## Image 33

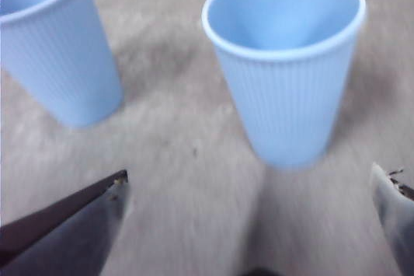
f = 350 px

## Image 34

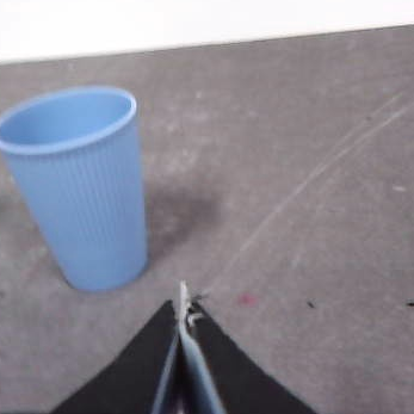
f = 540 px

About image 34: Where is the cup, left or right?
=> Left.
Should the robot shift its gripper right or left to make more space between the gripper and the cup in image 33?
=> Left.
